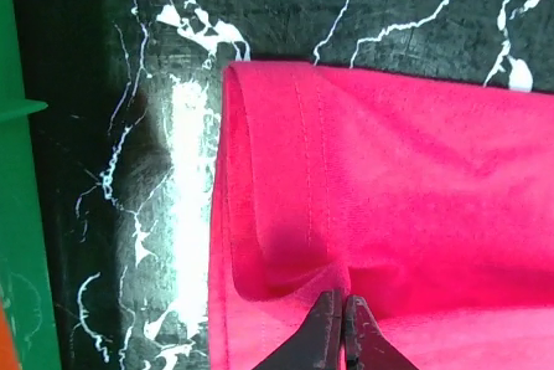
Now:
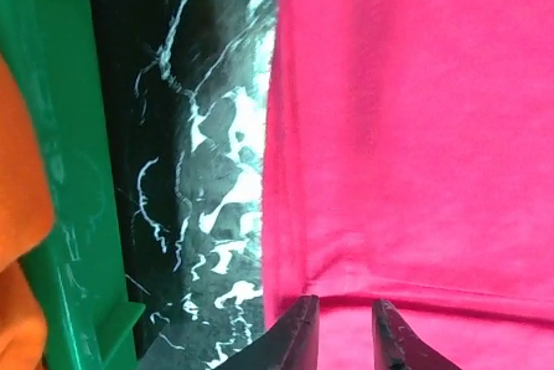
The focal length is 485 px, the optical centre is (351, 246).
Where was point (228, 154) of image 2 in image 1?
[172, 266]
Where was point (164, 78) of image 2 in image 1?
[107, 198]
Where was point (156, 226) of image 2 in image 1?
[98, 337]
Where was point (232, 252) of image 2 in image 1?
[178, 356]
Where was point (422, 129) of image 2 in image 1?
[354, 234]
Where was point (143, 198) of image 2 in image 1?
[83, 311]
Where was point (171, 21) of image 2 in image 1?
[113, 150]
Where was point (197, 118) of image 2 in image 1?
[140, 234]
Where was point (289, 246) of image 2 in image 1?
[235, 346]
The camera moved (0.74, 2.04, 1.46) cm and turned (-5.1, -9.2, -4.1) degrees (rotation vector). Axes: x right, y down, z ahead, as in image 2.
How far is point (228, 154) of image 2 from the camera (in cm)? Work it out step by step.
Same point in image 1: (172, 266)
Lens distortion: small
Without the rotation = (172, 266) rotated by (5.1, 9.2, 4.1) degrees = (257, 213)
Shift in y = 213 - 154 = 59 px
Pixels from centre = 213 - 246 = -33 px
Depth = (focal length · move down - pixels from centre · move ahead) / shift = (485 · 2.04 - (-33) · 1.46) / 59 = (989.4 - (-48.18)) / 59 = 1037.58 / 59 = 17.6 cm
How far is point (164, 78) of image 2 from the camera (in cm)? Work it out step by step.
Same point in image 1: (107, 198)
Lens distortion: small
Without the rotation = (107, 198) rotated by (5.1, 9.2, 4.1) degrees = (201, 144)
Shift in y = 144 - 78 = 66 px
Pixels from centre = 144 - 246 = -102 px
Depth = (focal length · move down - pixels from centre · move ahead) / shift = (485 · 2.04 - (-102) · 1.46) / 66 = (989.4 - (-148.92)) / 66 = 1138.32 / 66 = 17.2 cm
